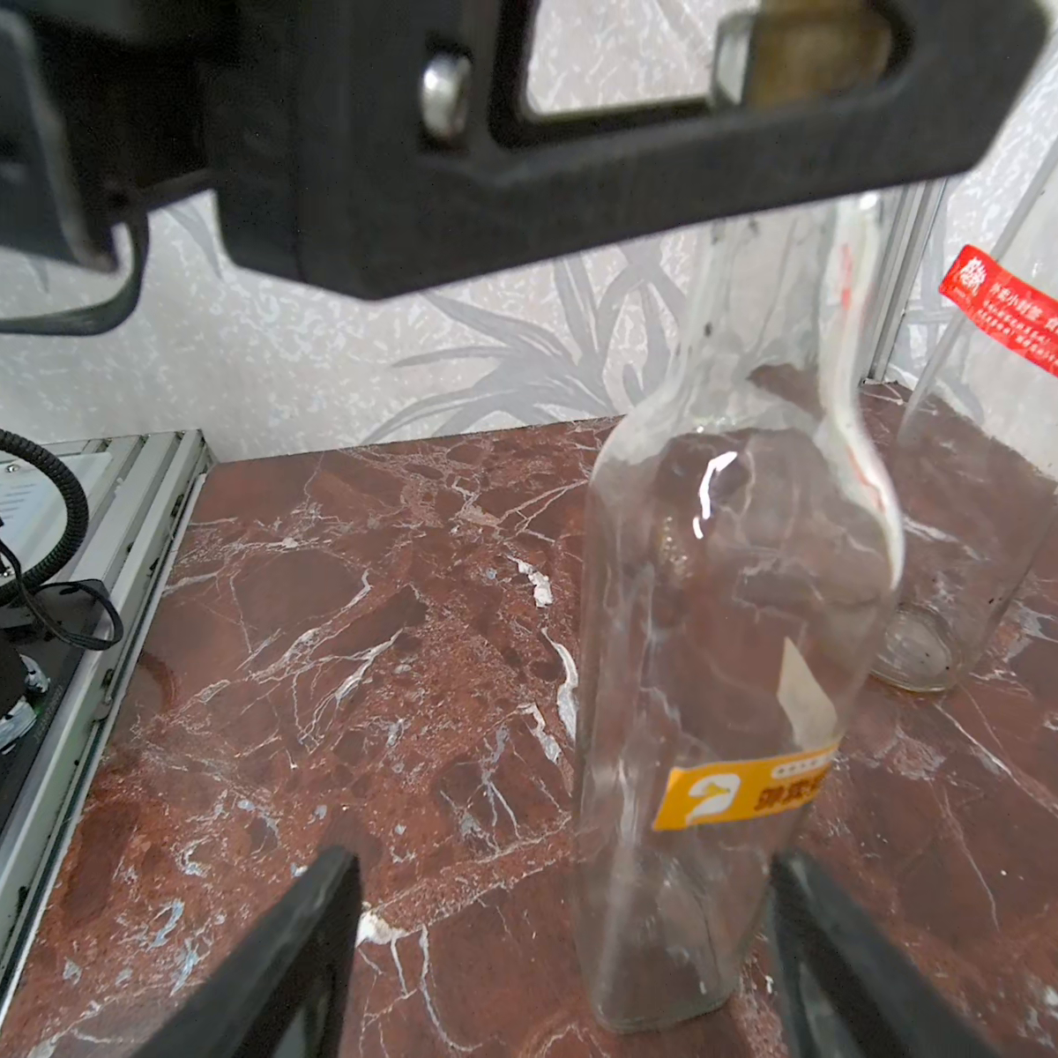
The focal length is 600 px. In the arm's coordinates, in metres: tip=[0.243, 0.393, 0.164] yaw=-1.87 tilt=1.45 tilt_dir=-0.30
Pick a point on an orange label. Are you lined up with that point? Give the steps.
Orange label: at (742, 792)
Where the gripper would land if it went straight down: below the picture
Error right in the picture ≈ 0.039 m
Error up in the picture ≈ 0.029 m
Picture right, in the arm's axes = (cos(yaw), sin(yaw)) = (cos(-1.87), sin(-1.87)) = (-0.295, -0.956)
Picture up, in the arm's axes = (-sin(yaw), cos(yaw)) = (0.956, -0.295)
Move = error right × picture right + error up × picture up = 0.039 × (-0.295, -0.956) + 0.029 × (0.956, -0.295) = (0.016, -0.046) m
New position = tip + move = (0.243, 0.393) + (0.016, -0.046) = (0.259, 0.347) m
Length of the move = √(0.016² + (-0.046)²) = 0.049 m
Lined up (within 0.02 m)? 0.049 ≥ 0.02, so no
